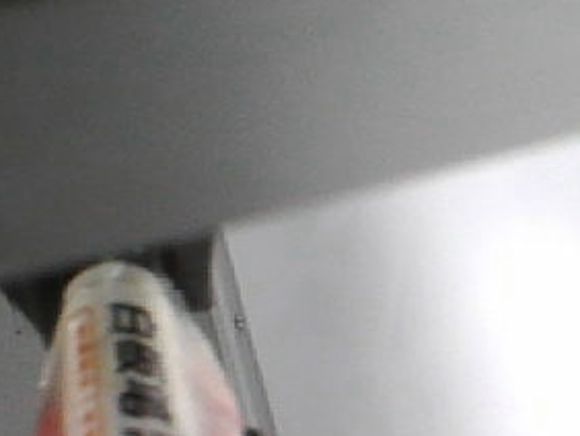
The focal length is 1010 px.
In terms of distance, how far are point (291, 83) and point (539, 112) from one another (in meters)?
0.078

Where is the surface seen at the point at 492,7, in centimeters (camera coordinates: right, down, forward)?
(2.8, -3.0, 15.1)

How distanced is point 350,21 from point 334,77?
1.1cm

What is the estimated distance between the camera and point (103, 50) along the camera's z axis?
0.403 feet

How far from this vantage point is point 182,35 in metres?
0.126

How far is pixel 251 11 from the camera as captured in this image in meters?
0.126

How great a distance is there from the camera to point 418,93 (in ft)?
0.532

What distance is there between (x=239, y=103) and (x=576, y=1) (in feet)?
0.196

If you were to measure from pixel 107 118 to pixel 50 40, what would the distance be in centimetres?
1.9

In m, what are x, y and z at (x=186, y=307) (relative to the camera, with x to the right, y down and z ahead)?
(-0.017, 0.014, 0.163)

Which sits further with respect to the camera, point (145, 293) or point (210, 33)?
point (145, 293)

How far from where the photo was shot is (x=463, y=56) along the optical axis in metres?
0.160

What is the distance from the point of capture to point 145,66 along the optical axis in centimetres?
12.8

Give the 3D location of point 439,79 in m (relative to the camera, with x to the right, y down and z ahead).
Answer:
(0.022, -0.021, 0.162)

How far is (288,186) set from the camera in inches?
6.68

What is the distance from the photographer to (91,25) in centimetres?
11.8

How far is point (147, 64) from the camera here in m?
0.128

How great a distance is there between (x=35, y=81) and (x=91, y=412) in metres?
0.044

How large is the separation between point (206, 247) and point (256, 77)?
5.2 centimetres
